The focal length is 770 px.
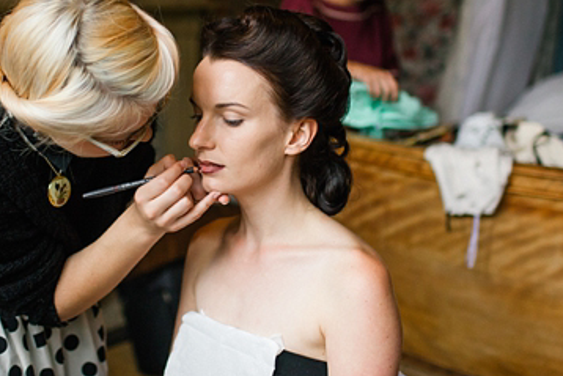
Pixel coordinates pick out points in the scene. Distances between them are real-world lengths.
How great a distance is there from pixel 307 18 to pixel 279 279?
0.49 meters

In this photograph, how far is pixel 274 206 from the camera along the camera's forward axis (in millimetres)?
1468

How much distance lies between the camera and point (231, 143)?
135cm

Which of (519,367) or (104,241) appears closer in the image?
(104,241)

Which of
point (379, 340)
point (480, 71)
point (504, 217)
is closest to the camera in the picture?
point (379, 340)

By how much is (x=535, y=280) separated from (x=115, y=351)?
68.3 inches

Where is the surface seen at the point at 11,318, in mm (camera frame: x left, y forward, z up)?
(501, 1436, -242)

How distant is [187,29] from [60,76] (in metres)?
3.58

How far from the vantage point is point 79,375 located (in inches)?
63.3

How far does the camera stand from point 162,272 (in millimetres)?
2546

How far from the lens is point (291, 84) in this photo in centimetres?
136

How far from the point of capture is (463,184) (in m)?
2.49

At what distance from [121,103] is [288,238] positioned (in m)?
0.46

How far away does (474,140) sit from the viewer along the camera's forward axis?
2748mm

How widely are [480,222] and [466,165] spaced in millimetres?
201

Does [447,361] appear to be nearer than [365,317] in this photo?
No

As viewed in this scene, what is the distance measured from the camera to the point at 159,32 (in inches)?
47.0

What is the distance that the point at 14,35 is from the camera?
1.12 metres

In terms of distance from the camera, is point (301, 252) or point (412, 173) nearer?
point (301, 252)

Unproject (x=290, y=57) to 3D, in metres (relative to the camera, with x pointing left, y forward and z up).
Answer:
(-0.02, 1.34, 0.23)

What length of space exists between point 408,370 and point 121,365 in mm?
1145

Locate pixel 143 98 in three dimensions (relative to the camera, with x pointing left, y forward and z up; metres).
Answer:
(0.21, 1.17, 0.14)

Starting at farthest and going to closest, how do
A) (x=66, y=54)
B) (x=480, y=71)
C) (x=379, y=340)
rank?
(x=480, y=71) → (x=379, y=340) → (x=66, y=54)
